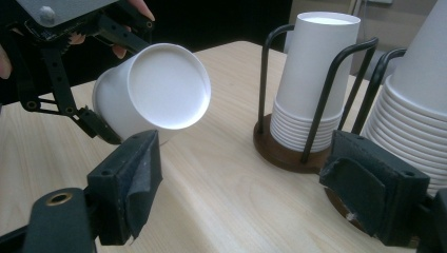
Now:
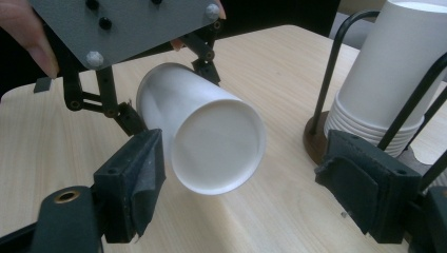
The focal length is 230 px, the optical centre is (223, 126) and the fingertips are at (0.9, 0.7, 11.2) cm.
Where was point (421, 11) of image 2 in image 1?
[322, 24]
